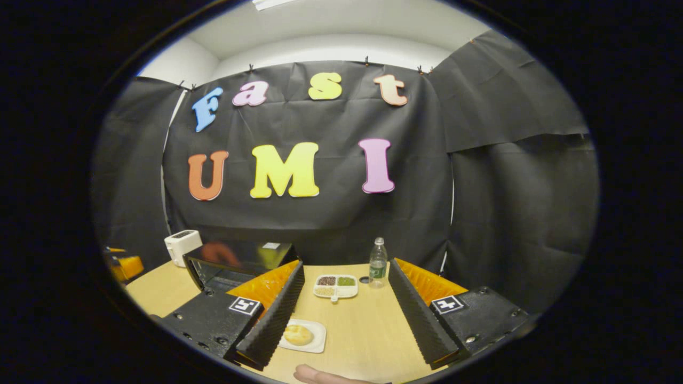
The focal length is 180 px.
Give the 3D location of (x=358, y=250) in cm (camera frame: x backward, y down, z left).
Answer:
(-82.6, 31.9, -7.9)

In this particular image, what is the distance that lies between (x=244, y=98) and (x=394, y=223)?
1216 mm

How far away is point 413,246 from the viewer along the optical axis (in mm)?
845

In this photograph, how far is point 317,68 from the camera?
2.791 feet

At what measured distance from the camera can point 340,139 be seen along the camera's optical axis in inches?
33.16

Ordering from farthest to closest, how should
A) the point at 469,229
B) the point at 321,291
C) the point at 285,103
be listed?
1. the point at 285,103
2. the point at 469,229
3. the point at 321,291

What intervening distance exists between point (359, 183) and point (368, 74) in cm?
87.3

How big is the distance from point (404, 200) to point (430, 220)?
19.7 cm

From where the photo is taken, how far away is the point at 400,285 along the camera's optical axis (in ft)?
0.356

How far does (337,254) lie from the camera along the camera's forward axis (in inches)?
32.13

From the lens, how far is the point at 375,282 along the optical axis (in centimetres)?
53.6

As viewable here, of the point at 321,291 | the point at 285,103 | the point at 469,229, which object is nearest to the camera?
the point at 321,291

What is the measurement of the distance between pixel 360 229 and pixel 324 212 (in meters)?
0.202

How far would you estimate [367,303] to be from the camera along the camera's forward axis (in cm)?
45.3

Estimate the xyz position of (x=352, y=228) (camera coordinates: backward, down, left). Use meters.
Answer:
(-0.827, 0.185, -0.048)

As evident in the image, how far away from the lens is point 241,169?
777mm

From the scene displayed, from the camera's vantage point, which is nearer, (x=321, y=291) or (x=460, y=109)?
(x=321, y=291)

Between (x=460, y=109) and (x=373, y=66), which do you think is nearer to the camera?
(x=460, y=109)

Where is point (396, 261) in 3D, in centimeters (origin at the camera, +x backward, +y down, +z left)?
(-13.9, 6.8, -4.8)

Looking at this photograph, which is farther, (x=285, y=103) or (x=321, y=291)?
(x=285, y=103)

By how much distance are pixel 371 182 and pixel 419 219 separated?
34.6 cm

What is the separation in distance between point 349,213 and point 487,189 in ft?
2.238

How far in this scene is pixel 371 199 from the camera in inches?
33.00
